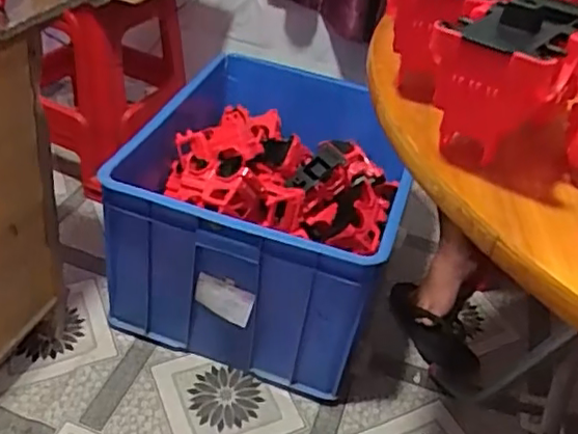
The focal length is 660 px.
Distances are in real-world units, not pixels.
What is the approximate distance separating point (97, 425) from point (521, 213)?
0.85 metres

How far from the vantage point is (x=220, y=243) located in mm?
1031

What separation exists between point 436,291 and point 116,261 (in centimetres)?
67.6

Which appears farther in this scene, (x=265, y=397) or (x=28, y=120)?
(x=265, y=397)

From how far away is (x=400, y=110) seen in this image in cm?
54.7

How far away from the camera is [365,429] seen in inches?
45.61

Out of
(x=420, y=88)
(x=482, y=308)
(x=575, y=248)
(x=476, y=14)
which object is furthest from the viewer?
(x=482, y=308)

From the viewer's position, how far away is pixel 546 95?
44.0cm

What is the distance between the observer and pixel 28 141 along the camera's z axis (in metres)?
0.97

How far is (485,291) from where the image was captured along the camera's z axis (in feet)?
4.91

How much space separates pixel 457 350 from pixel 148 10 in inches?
39.36

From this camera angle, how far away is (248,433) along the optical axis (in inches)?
43.43

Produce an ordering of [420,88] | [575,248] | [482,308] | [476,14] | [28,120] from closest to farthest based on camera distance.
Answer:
[575,248], [476,14], [420,88], [28,120], [482,308]

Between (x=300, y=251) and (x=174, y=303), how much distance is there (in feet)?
0.98

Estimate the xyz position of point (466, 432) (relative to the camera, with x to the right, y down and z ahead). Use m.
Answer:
(0.314, 0.382, 1.177)

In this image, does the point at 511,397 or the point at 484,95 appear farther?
the point at 511,397

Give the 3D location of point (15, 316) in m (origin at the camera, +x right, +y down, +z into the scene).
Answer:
(-0.439, 0.159, 1.035)

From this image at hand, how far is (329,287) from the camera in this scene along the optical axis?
1038 millimetres

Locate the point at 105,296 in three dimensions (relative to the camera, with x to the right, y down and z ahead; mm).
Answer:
(-358, 155, 1267)

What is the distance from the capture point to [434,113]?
54.2cm

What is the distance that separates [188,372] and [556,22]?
0.91 metres

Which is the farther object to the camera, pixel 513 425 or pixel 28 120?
pixel 513 425

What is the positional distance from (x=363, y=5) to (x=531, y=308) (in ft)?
2.91
